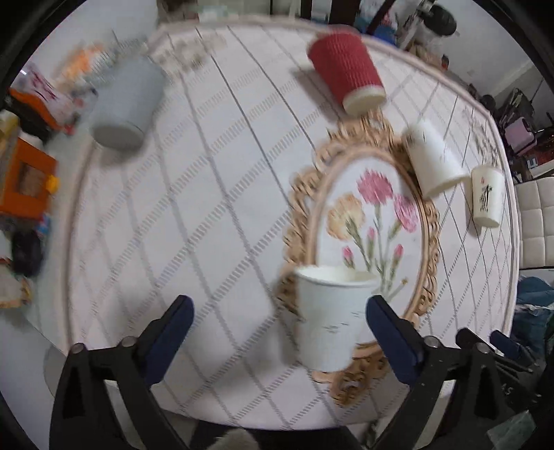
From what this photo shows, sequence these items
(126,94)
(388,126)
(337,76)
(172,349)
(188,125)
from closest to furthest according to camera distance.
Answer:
(172,349) < (126,94) < (337,76) < (188,125) < (388,126)

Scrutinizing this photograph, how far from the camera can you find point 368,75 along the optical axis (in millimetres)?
183

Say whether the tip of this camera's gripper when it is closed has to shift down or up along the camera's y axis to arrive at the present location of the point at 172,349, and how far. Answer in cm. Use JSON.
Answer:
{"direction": "down", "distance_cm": 1.9}

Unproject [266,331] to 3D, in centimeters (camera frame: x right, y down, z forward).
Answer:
(-1.3, 10.0, 20.5)

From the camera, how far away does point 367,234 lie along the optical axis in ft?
0.735

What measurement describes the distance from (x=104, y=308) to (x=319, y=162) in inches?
12.75

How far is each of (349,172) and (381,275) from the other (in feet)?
0.407

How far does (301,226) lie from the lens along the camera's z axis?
0.220 meters

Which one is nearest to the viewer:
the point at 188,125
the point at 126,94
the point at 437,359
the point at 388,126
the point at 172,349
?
the point at 437,359

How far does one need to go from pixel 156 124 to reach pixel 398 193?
32.9 centimetres

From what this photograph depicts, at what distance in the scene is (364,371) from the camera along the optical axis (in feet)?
0.672

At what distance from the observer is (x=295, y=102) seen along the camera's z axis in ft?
0.781

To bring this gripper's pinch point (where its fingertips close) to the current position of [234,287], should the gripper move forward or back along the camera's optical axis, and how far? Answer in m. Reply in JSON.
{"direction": "forward", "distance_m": 0.078}

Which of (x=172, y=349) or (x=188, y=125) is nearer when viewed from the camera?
(x=172, y=349)

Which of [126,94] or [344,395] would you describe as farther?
[344,395]

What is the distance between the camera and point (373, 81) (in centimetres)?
18.4

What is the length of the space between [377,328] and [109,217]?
294 millimetres

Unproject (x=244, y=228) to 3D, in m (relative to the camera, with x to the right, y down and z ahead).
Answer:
(-0.035, -0.007, 0.216)

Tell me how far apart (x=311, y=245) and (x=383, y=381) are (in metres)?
0.209

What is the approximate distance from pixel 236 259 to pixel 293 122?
0.571ft

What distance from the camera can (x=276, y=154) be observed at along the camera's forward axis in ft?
0.746

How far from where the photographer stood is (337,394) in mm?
199

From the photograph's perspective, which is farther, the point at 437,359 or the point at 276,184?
the point at 276,184

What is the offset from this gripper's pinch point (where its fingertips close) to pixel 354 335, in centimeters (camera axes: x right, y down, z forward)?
(6.3, 4.9, 2.5)

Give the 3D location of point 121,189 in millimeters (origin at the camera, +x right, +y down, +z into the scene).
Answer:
(-199, -57, 210)

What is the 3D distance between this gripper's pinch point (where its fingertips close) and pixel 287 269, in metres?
0.084

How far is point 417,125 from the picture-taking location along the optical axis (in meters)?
0.198
